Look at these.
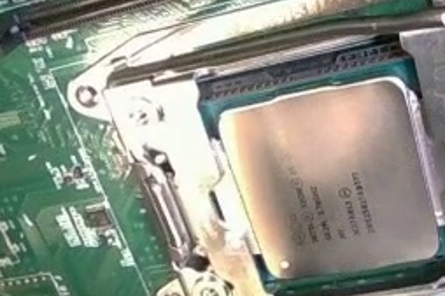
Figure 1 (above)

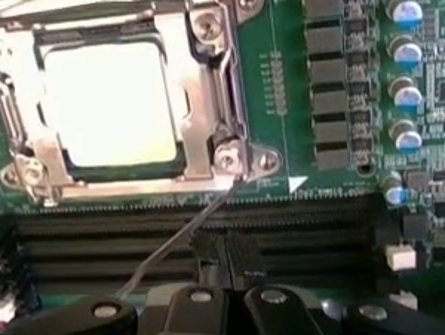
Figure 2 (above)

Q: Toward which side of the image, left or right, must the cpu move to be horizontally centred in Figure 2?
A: right
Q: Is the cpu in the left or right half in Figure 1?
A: right
